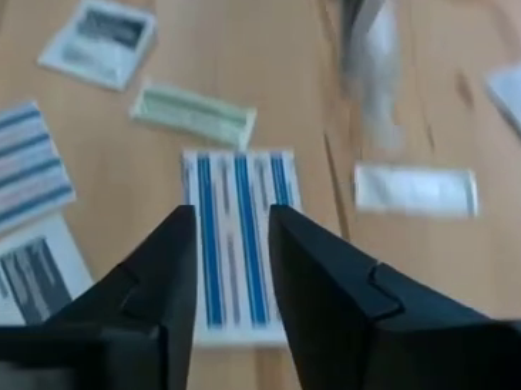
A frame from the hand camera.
> If you stuck a marker halfway between the blue-striped strip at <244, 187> and the blue-striped packet at <12, 184>, which side of the marker would the blue-striped packet at <12, 184> be on, right or left?
Left.
> If a reach ended at the white packet at <97, 49> instead of the blue-striped packet at <12, 184>, which way must the arm go to fix it, right or left?
Left.
> Suppose the frame gets spun around a half turn. Would the blue-striped strip then be to the left or right of the white packet at <97, 49>?
Left.
> In standard image coordinates, where y grows downward, which of the blue-striped strip or the white packet at <97, 49> has the larger y value?
The blue-striped strip.
